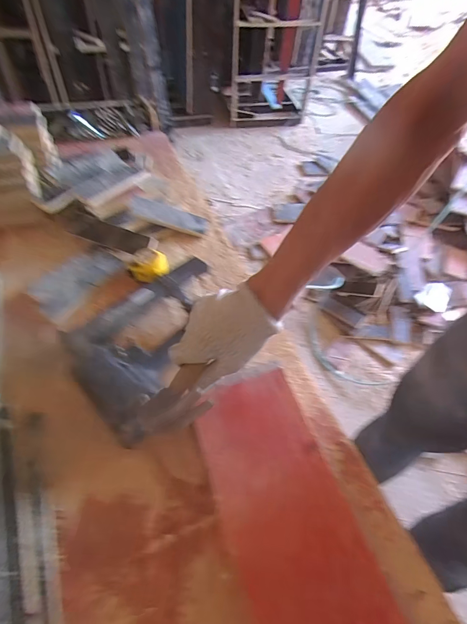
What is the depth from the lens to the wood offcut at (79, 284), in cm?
63.9
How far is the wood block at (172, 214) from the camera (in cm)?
72.2
